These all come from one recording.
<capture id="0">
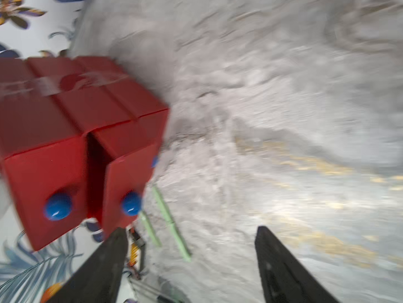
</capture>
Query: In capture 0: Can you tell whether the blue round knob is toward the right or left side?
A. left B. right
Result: A. left
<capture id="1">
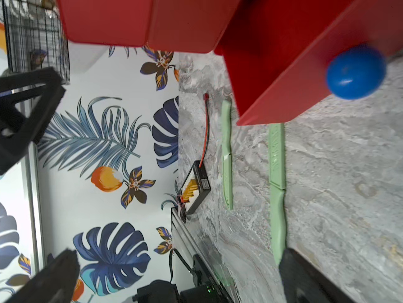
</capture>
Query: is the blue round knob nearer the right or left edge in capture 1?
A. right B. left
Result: A. right
